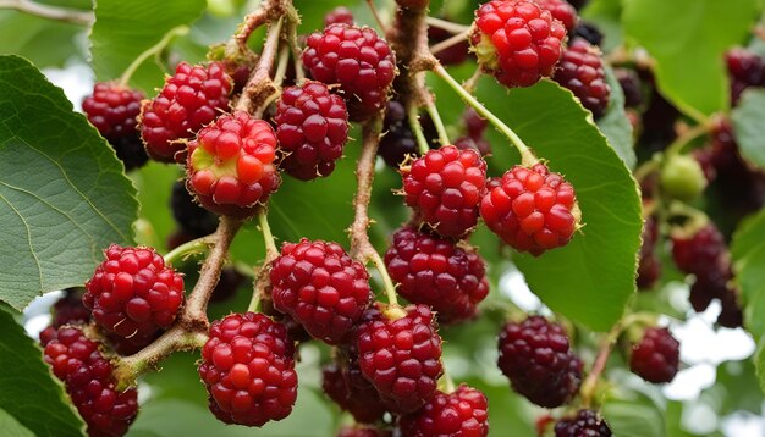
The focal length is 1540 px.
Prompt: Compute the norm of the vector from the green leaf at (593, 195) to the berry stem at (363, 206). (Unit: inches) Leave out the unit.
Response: 2.1

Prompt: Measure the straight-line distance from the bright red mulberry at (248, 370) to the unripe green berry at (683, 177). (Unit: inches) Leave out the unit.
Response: 7.7

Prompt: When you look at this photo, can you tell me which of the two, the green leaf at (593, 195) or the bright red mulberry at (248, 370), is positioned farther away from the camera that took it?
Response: green leaf

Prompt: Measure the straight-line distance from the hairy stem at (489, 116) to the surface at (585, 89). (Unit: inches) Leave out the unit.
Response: 1.5

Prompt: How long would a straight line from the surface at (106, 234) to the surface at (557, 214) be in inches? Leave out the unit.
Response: 3.6

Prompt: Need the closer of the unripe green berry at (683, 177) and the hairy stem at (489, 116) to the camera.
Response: hairy stem

